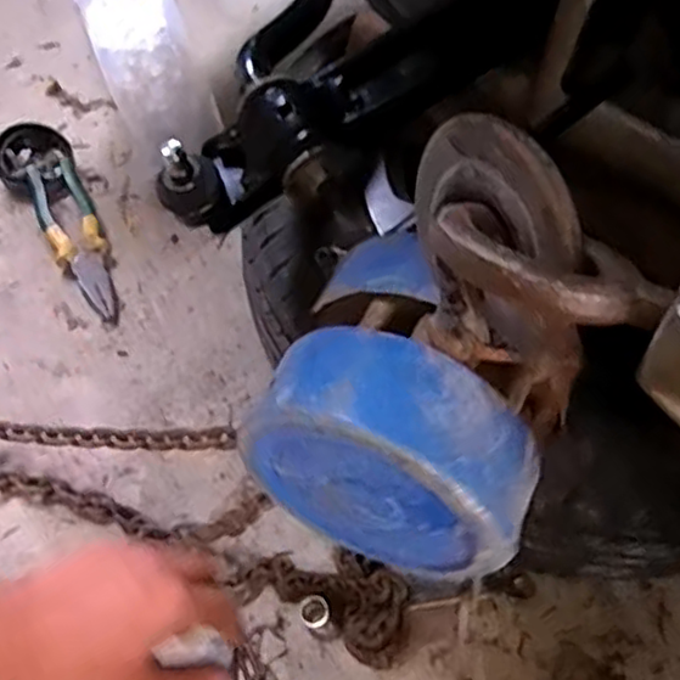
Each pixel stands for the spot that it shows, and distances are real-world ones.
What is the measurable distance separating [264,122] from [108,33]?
0.57m

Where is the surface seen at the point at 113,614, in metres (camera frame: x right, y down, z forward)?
(-0.114, 0.138, 0.397)

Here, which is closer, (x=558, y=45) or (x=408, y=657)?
(x=558, y=45)

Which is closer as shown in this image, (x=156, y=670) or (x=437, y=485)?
(x=437, y=485)

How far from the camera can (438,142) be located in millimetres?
310

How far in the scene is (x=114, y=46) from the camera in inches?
37.60

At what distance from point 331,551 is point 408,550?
258 millimetres

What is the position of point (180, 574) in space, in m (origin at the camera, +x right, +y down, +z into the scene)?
(-0.088, 0.130, 0.437)

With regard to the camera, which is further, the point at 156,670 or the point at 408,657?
the point at 408,657

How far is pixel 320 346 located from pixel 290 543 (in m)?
0.33

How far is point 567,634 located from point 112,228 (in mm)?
585

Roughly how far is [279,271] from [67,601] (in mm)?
292

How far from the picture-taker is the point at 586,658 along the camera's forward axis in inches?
24.60

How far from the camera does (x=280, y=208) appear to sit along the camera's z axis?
2.025ft

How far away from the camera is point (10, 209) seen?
83.2cm

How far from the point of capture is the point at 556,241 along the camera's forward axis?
0.27m

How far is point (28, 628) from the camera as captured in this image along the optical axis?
0.37 m

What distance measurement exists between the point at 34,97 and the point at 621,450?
0.77 m

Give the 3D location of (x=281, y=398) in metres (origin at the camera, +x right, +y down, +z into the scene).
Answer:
(-0.026, 0.026, 0.350)

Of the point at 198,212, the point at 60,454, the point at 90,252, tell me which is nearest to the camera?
the point at 198,212

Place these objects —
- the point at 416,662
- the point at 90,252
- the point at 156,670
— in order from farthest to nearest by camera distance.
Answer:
the point at 90,252 > the point at 416,662 > the point at 156,670

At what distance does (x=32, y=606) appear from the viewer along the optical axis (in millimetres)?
374

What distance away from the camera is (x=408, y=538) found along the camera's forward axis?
0.39 meters
